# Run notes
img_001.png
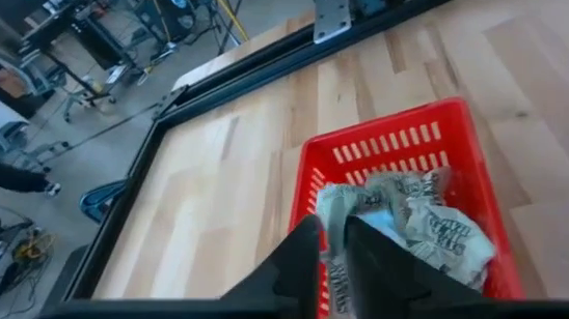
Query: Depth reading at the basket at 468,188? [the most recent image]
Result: 0.188 meters
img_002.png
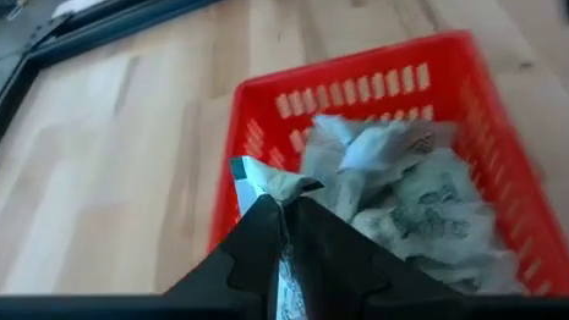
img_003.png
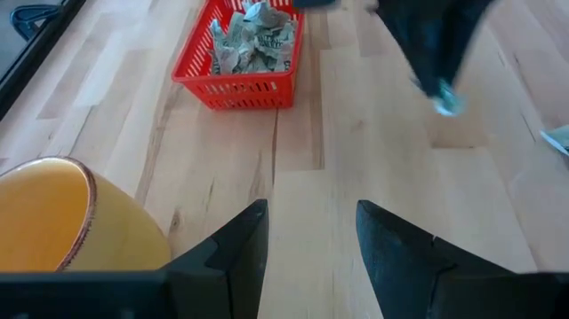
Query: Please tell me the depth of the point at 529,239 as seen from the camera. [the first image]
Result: 0.182 meters
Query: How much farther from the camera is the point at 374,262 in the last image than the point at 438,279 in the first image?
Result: 0.025 meters
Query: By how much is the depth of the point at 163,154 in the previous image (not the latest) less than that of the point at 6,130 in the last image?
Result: 0.067 meters
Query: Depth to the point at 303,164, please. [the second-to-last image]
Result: 0.172 meters
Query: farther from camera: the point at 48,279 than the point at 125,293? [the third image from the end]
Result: yes
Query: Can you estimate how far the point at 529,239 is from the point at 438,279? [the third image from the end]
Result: 0.163 meters
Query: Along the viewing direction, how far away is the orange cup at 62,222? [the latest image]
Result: 0.187 meters
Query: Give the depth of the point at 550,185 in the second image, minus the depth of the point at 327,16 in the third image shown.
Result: -0.168 meters
